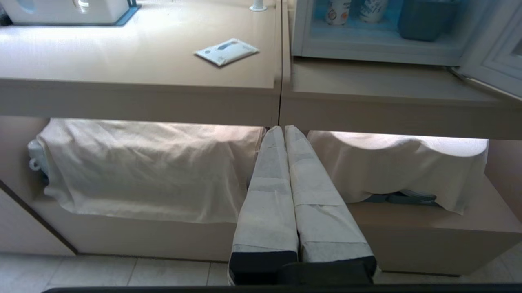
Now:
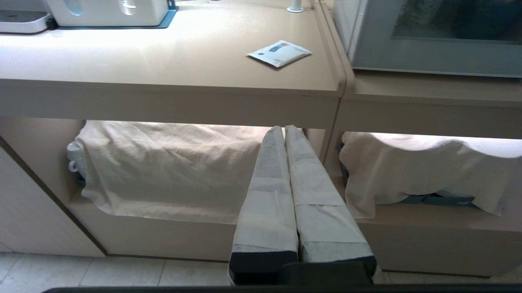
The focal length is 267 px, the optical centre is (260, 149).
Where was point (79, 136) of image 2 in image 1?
[40, 134]
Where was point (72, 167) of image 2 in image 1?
[33, 166]
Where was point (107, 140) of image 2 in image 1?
[69, 138]
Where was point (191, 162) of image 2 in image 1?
[152, 160]
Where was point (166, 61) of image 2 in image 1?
[112, 59]
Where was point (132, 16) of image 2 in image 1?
[87, 14]
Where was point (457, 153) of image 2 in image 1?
[415, 152]
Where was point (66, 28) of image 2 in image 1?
[21, 24]
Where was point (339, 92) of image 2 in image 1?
[276, 89]
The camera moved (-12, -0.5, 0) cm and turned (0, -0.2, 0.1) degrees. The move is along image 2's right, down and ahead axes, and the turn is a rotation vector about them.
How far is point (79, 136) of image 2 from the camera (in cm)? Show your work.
Same point in image 1: (40, 134)
Lens distortion: small
Without the rotation = (40, 134) rotated by (0, 0.2, -0.1) degrees = (42, 134)
Disparity in x = 42 - 79 = -37 px
Pixels from centre = 42 - 260 = -218 px
Depth = (focal length * move right - pixels from centre * move ahead) / disparity = (267 * (-12) - (-218) * 0) / (-37) = (-3204 - 0) / (-37) = -3204 / (-37) = 86.6 cm
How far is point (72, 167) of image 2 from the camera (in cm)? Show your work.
Same point in image 1: (33, 166)
Lens distortion: small
Without the rotation = (33, 166) rotated by (0, 0.2, -0.1) degrees = (35, 166)
Disparity in x = 35 - 72 = -37 px
Pixels from centre = 35 - 260 = -225 px
Depth = (focal length * move right - pixels from centre * move ahead) / disparity = (267 * (-12) - (-225) * 0) / (-37) = (-3204 - 0) / (-37) = -3204 / (-37) = 86.6 cm
